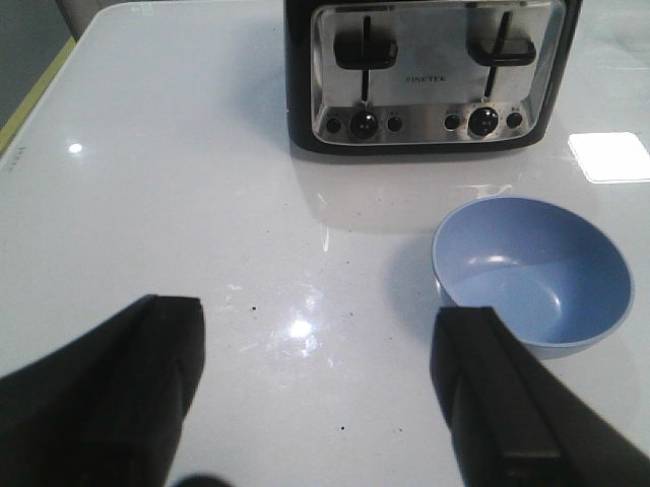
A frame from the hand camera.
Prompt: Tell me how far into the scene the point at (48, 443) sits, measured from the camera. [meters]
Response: 0.069 meters

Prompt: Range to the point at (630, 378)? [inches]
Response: 13.7 inches

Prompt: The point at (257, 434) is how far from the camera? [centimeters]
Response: 32.8 centimeters

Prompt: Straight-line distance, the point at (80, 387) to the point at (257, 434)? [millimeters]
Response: 276 millimeters

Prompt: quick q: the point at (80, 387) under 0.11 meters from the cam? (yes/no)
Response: yes

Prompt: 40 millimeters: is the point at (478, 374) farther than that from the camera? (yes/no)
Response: yes

